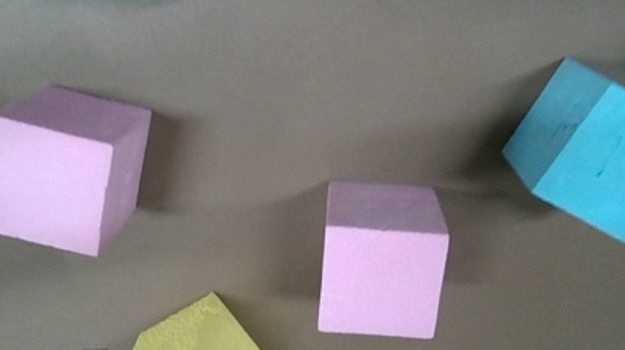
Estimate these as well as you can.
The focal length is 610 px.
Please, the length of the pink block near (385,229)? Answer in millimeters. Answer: roughly 83 millimetres
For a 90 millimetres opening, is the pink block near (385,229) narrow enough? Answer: yes
